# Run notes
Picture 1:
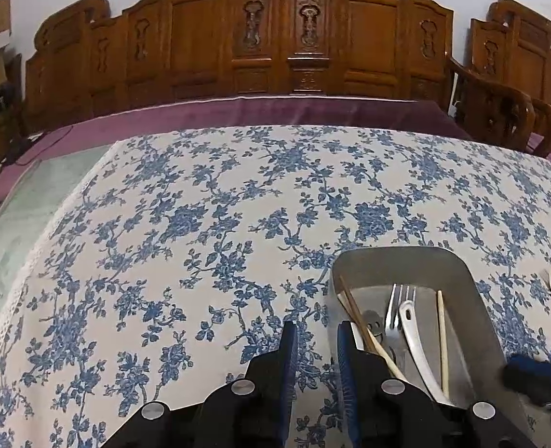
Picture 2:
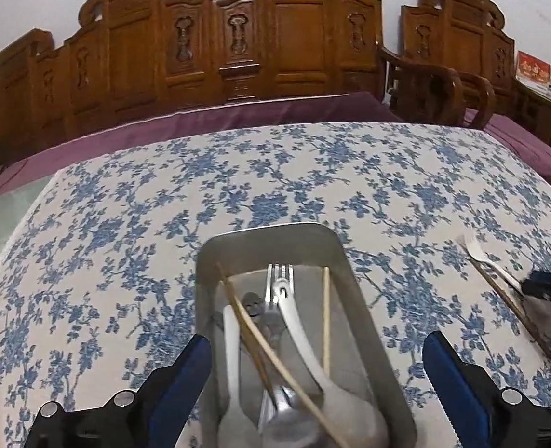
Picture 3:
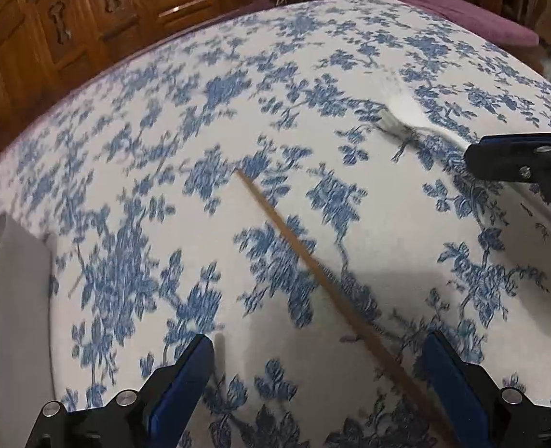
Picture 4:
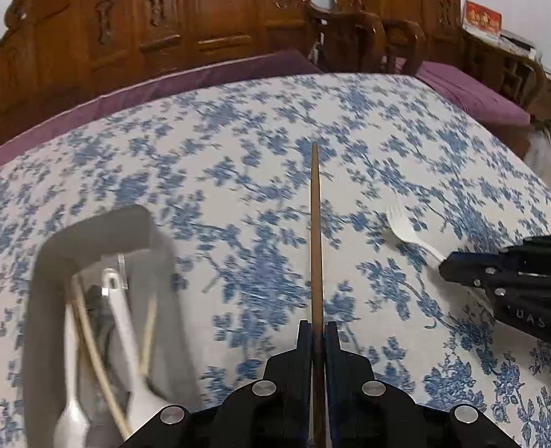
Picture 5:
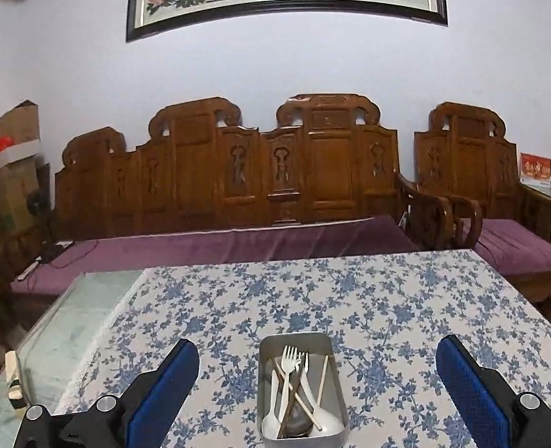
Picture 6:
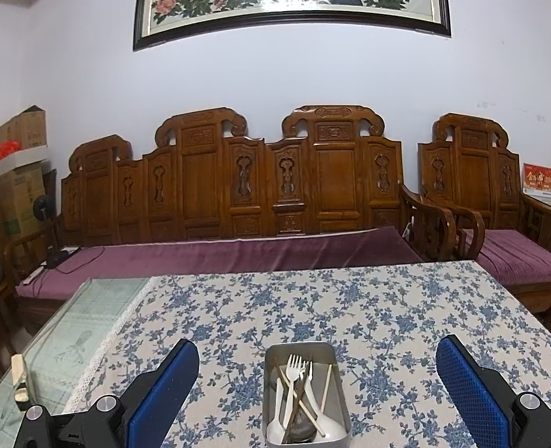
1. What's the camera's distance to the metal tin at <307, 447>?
30cm
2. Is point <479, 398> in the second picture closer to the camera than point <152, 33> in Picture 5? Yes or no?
Yes
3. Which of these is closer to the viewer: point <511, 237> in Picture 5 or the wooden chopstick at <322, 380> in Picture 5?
The wooden chopstick at <322, 380> in Picture 5
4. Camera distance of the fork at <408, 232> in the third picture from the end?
26cm
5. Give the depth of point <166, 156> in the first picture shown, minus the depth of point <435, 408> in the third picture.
41cm
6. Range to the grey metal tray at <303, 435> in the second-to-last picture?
32cm
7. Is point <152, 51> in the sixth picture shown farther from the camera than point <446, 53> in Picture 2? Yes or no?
Yes
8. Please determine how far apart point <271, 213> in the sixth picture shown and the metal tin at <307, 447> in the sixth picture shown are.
125cm
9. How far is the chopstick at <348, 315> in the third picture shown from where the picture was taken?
12cm
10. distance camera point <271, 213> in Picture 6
150cm
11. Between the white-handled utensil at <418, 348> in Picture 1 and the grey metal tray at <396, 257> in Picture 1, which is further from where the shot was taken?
The grey metal tray
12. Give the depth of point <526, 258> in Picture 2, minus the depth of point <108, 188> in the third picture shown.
6cm
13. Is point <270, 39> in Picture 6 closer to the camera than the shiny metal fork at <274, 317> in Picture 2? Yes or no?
No
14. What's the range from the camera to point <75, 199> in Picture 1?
42cm
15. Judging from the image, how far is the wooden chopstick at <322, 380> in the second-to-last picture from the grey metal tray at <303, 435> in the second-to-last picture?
13cm
